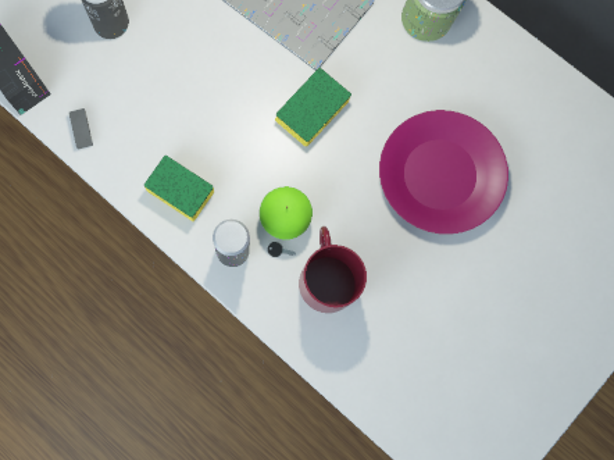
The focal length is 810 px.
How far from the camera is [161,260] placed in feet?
7.106

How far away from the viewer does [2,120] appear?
2200 millimetres

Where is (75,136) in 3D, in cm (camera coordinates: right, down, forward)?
(-37.4, -15.1, 127.2)

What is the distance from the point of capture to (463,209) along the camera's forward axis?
1.304 m

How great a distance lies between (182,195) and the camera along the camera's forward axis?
4.075ft

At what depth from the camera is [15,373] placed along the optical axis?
208.5 cm

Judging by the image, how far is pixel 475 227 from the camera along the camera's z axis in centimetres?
128.2

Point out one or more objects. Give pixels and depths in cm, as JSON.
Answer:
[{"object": "box", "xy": [9, 68], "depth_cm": 121.9}, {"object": "block", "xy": [81, 128], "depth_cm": 127.5}, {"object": "jar", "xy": [434, 2], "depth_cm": 124.4}]

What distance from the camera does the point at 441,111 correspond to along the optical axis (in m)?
1.311

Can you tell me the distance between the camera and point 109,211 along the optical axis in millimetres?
2178

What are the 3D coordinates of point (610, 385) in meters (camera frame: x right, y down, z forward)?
(0.776, 0.400, 2.197)
